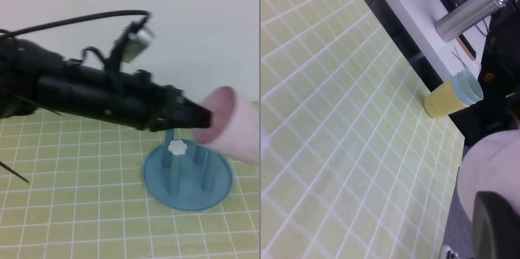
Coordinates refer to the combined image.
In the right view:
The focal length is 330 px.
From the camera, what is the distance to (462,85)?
750 mm

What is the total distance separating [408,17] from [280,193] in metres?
0.676

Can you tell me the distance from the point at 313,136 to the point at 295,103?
0.062 metres

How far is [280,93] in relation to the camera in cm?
51.2

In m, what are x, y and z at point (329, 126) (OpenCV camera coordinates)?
(-0.104, -0.005, 0.560)

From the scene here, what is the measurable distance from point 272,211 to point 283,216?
0.64 inches

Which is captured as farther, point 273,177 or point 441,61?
point 441,61

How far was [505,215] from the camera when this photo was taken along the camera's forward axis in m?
0.095

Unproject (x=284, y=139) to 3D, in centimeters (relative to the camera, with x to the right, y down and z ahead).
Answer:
(-15.6, 1.5, 47.8)

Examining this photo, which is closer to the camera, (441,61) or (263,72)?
(263,72)

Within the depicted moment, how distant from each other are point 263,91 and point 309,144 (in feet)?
0.346

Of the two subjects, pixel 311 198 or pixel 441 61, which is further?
pixel 441 61

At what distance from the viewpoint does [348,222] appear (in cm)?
48.0

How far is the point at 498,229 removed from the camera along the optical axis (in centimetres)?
8.9

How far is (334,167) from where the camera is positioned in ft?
1.710

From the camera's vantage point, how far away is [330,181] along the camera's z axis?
500 mm

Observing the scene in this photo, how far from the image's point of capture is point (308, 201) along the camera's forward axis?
45.2 centimetres
